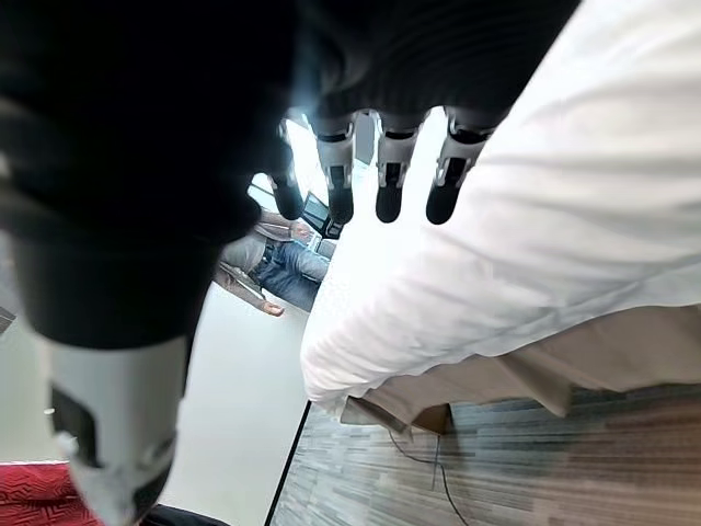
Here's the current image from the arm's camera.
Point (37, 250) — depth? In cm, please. 5.6
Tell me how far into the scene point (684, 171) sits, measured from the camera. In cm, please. 19.9
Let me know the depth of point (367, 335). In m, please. 0.583
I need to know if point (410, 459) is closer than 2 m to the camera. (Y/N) Y
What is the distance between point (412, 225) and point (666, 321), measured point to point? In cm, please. 27.2
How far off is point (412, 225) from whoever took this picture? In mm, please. 453
